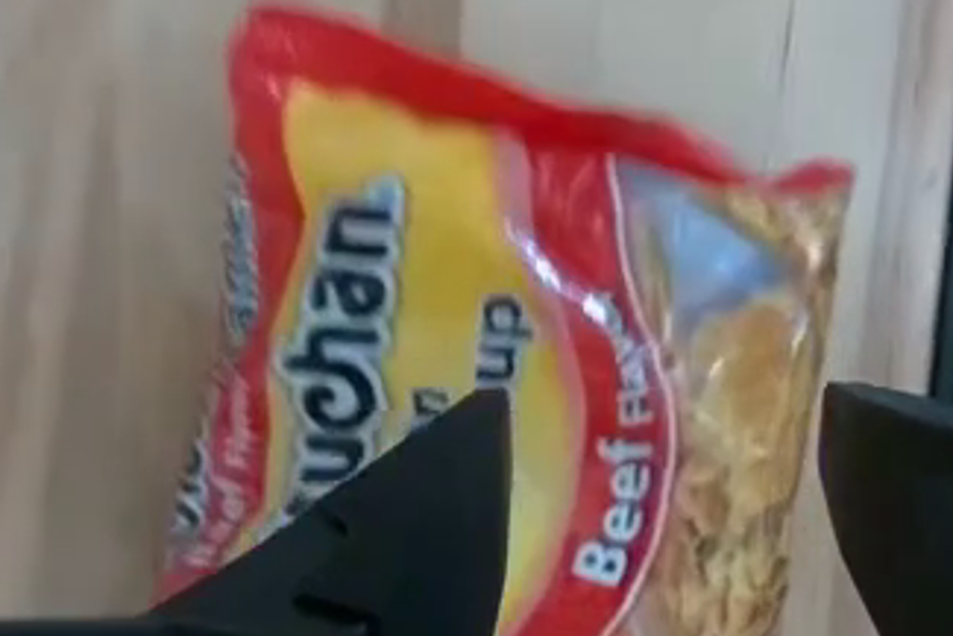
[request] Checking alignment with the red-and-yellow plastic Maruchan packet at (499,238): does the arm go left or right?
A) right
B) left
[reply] B) left
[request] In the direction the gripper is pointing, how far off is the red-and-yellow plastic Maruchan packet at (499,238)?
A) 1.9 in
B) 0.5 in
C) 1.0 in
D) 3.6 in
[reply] A) 1.9 in
